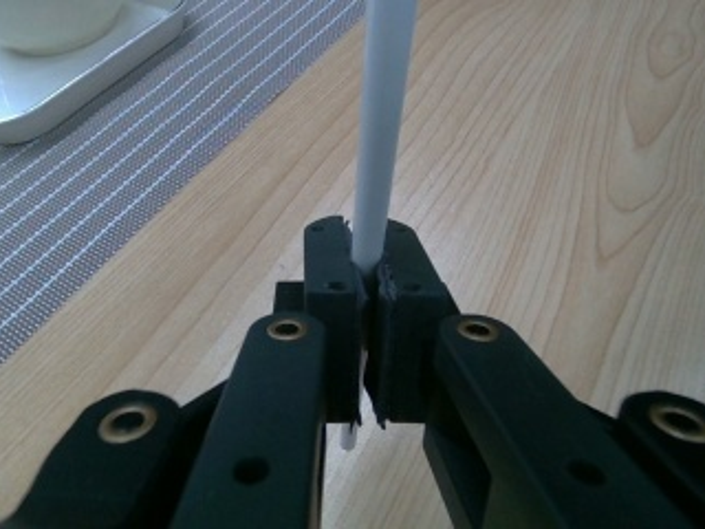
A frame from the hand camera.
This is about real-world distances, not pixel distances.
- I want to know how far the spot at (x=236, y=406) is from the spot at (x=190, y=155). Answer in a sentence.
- That's roughly 18.8 cm.
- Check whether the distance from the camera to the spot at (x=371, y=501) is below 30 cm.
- Yes
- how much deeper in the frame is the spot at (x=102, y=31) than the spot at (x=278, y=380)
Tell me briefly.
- Close to 20.8 cm.
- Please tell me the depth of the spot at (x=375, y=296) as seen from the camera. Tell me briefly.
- Around 9.4 cm.
